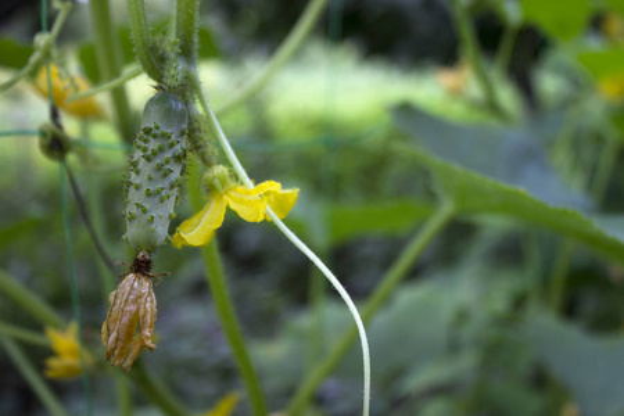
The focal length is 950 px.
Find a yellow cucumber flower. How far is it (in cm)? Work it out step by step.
Position in the image: (236, 201)
Edges: (172, 239), (297, 189)
Apparent span = sqrt((297 - 172)^2 + (239 - 189)^2) = 135 px
Real span: about 3.8 cm
Distance from the camera = focal length * real span / apparent span = 950 * 3.8 / 135 = 26.7 cm
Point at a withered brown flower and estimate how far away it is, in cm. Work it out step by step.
Position in the image: (131, 315)
Edges: (118, 365), (144, 251)
Apparent span = sqrt((144 - 118)^2 + (365 - 251)^2) = 117 px
Real span: about 3.1 cm
Distance from the camera = focal length * real span / apparent span = 950 * 3.1 / 117 = 25.2 cm
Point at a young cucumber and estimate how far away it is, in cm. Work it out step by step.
Position in the image: (156, 172)
Edges: (143, 250), (168, 93)
Apparent span = sqrt((168 - 143)^2 + (250 - 93)^2) = 159 px
Real span: about 4.3 cm
Distance from the camera = focal length * real span / apparent span = 950 * 4.3 / 159 = 25.7 cm
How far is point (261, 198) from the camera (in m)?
0.27
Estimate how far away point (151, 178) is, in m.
0.26
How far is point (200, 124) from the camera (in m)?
0.28
